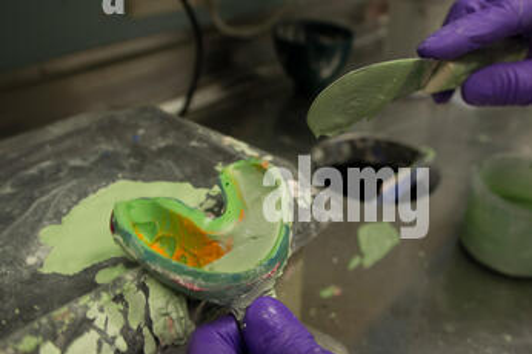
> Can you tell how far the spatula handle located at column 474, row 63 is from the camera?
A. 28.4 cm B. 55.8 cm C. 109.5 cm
B
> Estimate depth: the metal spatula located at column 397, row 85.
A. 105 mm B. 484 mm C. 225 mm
B
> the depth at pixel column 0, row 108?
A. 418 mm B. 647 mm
B
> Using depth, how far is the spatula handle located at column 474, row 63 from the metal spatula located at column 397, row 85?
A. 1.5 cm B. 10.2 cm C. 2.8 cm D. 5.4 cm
B
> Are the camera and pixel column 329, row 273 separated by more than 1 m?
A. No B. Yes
A
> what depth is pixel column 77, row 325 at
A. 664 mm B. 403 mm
B
